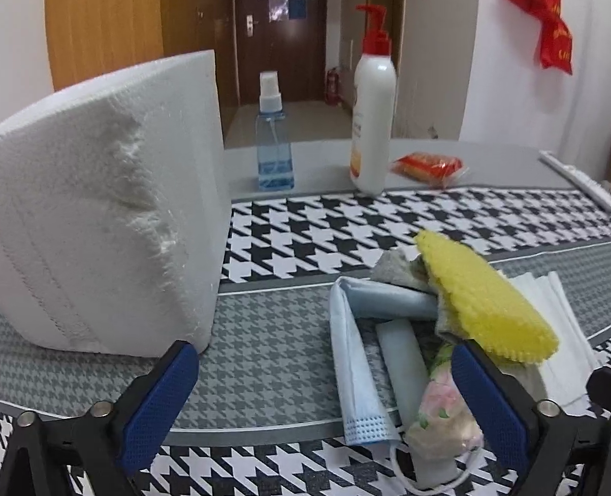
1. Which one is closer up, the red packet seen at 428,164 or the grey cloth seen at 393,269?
the grey cloth
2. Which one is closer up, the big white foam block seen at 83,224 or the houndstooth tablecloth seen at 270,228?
the big white foam block
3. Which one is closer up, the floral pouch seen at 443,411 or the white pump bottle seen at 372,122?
the floral pouch
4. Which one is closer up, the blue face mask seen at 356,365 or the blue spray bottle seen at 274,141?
the blue face mask
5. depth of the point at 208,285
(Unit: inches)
roughly 7.8 in
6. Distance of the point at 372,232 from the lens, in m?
roughly 0.280 m
